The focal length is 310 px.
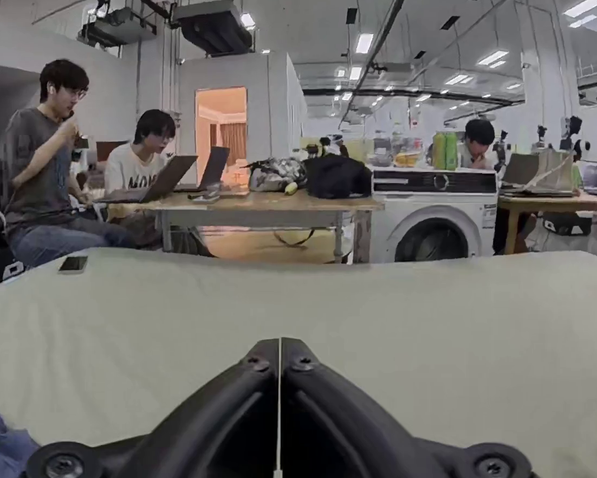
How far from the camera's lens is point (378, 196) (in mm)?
1203

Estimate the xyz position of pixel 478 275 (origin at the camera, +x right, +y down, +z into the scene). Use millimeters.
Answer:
(525, 117, 807)

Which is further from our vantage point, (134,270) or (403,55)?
(403,55)

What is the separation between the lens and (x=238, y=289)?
2.464ft

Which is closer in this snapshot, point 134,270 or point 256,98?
point 134,270

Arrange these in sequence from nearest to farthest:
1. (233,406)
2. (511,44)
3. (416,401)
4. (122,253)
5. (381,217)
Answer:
(233,406)
(416,401)
(122,253)
(381,217)
(511,44)

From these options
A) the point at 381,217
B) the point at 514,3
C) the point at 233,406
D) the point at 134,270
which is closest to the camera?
the point at 233,406

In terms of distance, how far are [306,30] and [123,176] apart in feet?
22.82

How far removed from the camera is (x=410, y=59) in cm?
698.0

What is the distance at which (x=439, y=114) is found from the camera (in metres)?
7.08

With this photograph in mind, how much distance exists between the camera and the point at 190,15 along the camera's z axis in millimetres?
3915

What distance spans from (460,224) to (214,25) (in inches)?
197.03

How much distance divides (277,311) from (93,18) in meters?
6.00

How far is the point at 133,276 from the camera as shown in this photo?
77.1 centimetres

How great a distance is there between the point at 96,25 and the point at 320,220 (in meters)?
5.47

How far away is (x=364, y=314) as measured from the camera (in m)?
0.63

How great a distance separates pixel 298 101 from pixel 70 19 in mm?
5327

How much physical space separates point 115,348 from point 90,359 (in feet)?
0.17

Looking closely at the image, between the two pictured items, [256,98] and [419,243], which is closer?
[419,243]

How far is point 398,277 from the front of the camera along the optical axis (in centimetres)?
83.4

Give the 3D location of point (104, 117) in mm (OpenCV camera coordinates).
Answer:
(-3398, -2076, 4391)

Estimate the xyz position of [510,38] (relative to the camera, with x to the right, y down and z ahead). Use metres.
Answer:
(4.967, -4.318, 4.932)

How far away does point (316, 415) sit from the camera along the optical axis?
77 millimetres
